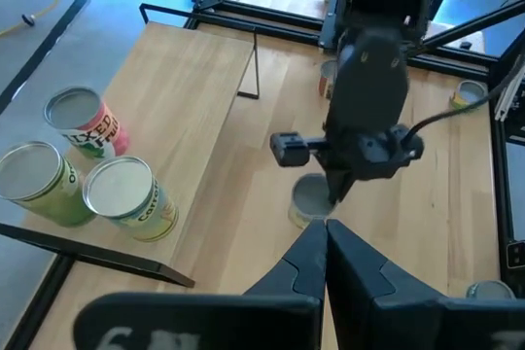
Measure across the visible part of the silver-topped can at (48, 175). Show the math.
Actual size ≈ 6.6 cm
Edge pixels: (32, 211), (59, 154)
Apparent size = √((59 - 32)² + (211 - 154)²) = 63 px
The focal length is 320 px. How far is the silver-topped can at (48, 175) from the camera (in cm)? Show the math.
Distance from the camera = focal length × actual size / apparent size = 320 × 6.6 / 63 = 33.5 cm
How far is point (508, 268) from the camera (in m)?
0.541
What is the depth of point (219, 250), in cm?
53.7
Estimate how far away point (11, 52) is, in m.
1.708
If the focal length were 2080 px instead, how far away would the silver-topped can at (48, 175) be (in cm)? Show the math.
Distance from the camera = focal length × actual size / apparent size = 2080 × 6.6 / 63 = 217.9 cm
